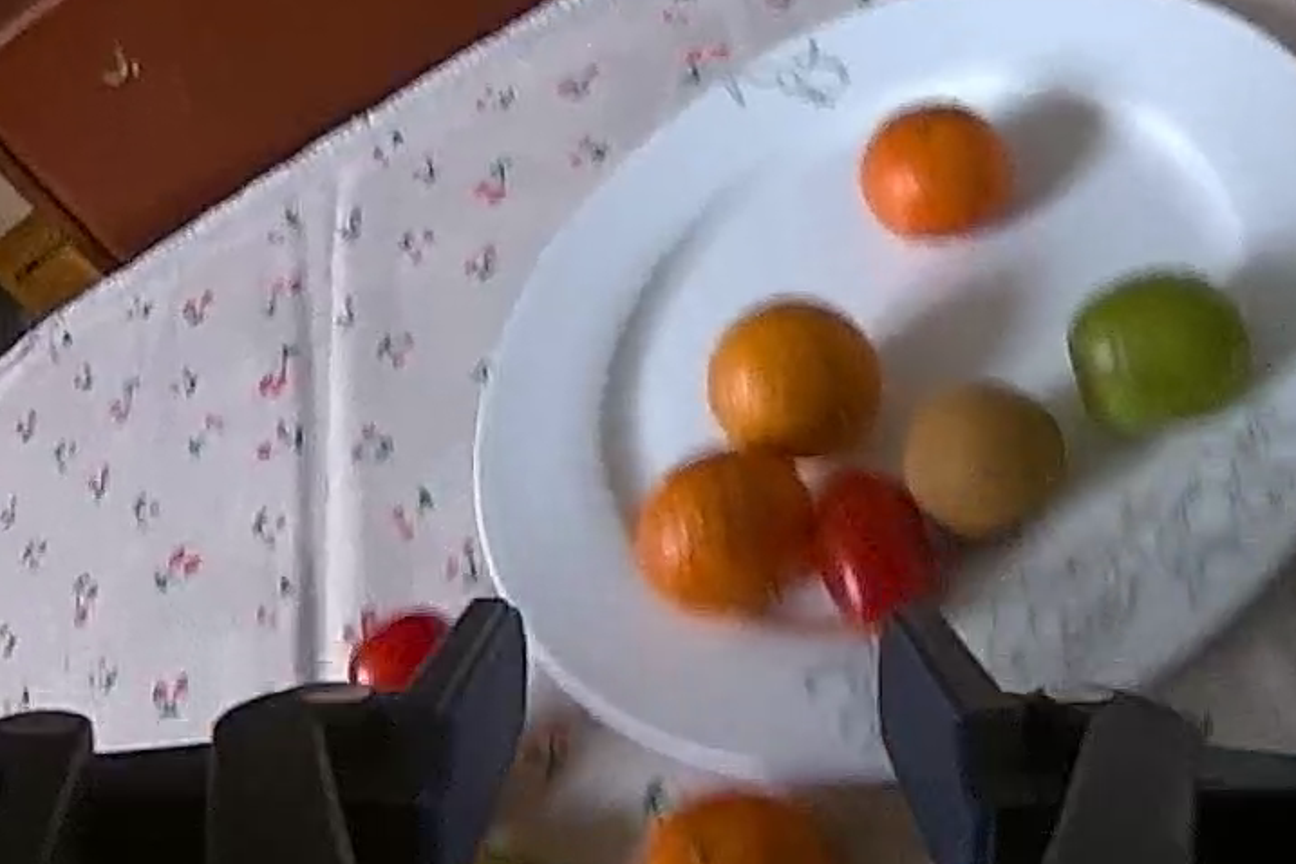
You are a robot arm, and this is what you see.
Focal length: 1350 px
### The plate near (1164, 134) from the brown round fruit near (984, 452), distance?
a: 16.3 cm
b: 9.7 cm
b

### How wide is the brown round fruit near (984, 452) from the gripper's point of view?
a: 2.8 cm
b: 1.6 cm
a

### In terms of depth, which comes first from the camera: the plate or the brown round fruit near (984, 452)?
a: the brown round fruit
b: the plate
a

